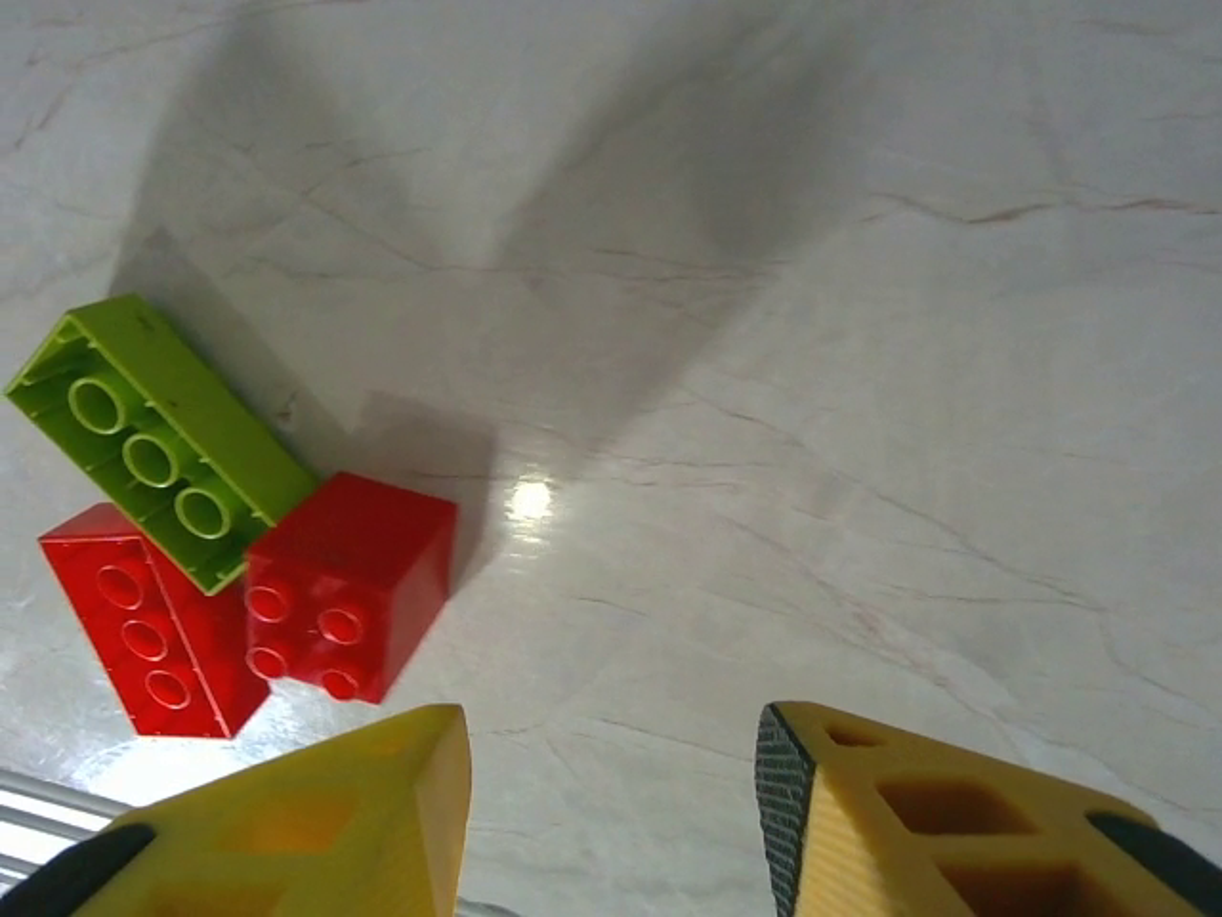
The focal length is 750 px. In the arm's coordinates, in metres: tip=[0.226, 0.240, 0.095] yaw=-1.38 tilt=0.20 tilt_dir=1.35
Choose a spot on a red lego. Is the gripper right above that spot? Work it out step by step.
Red lego: at (350, 577)
Going straight down, the gripper lands at: (677, 481)
Gap right in the picture ≈ -0.062 m
Gap up in the picture ≈ -0.008 m
Picture right, in the arm's axes = (cos(yaw), sin(yaw)) = (cos(-1.38), sin(-1.38)) = (0.190, -0.982)
Picture up, in the arm's axes = (-sin(yaw), cos(yaw)) = (0.982, 0.190)
Move = gap right × picture right + gap up × picture up = -0.062 × (0.190, -0.982) + (-0.008) × (0.982, 0.190) = (-0.020, 0.059) m
New position = tip + move = (0.226, 0.240) + (-0.020, 0.059) = (0.206, 0.299) m
Distance to move = √((-0.020)² + 0.059²) = 0.062 m
Lined up (within 0.02 m)? 0.062 ≥ 0.02, so no
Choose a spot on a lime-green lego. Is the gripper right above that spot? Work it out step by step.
Lime-green lego: at (111, 386)
Going straight down, the gripper lands at: (677, 481)
Gap right in the picture ≈ -0.120 m
Gap up in the picture ≈ 0.025 m
Picture right, in the arm's axes = (cos(yaw), sin(yaw)) = (cos(-1.38), sin(-1.38)) = (0.190, -0.982)
Picture up, in the arm's axes = (-sin(yaw), cos(yaw)) = (0.982, 0.190)
Move = gap right × picture right + gap up × picture up = -0.120 × (0.190, -0.982) + 0.025 × (0.982, 0.190) = (0.002, 0.123) m
New position = tip + move = (0.226, 0.240) + (0.002, 0.123) = (0.228, 0.363) m
Distance to move = √(0.002² + 0.123²) = 0.123 m
Lined up (within 0.02 m)? 0.123 ≥ 0.02, so no
